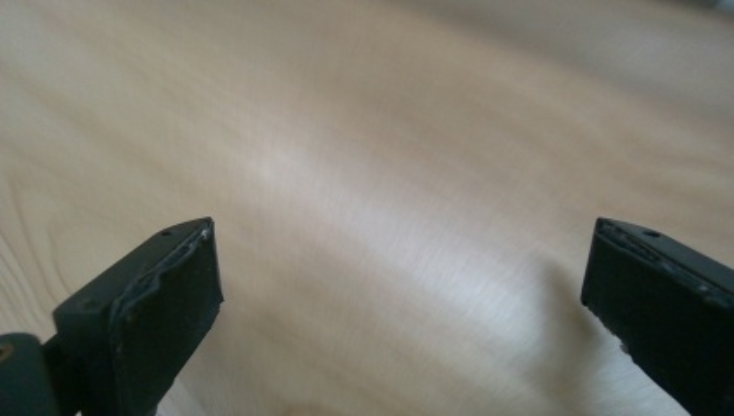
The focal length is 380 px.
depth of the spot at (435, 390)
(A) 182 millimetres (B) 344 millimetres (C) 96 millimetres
(C)
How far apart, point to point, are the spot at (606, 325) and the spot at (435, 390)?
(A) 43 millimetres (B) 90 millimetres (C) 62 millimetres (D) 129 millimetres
(A)
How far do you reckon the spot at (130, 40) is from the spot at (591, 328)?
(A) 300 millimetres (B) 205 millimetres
(B)
